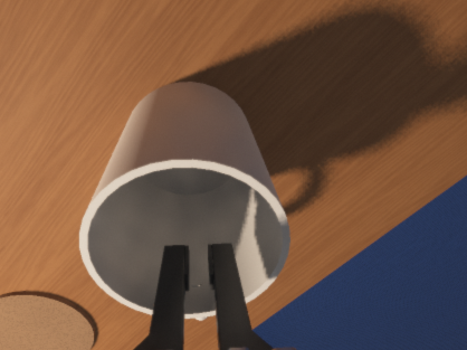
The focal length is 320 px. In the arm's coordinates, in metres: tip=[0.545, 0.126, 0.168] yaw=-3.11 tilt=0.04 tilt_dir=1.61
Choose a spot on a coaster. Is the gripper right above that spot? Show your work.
Coaster: pixel (35, 329)
Where the gripper would land: (196, 169)
Gap right in the image ≈ -0.146 m
Gap up in the image ≈ -0.158 m
Image right, in the arm's axes = (cos(yaw), sin(yaw)) = (cos(-3.11), sin(-3.11)) = (-1.000, -0.032)
Image up, in the arm's axes = (-sin(yaw), cos(yaw)) = (0.032, -1.000)
Move = gap right × image right + gap up × image up = -0.146 × (-1.000, -0.032) + (-0.158) × (0.032, -1.000) = (0.141, 0.163) m
Goal = tip + move = (0.545, 0.126) + (0.141, 0.163) = (0.686, 0.289) m
Distance to move = √(0.141² + 0.163²) = 0.216 m
Lined up (within 0.02 m)? 0.216 ≥ 0.02, so no
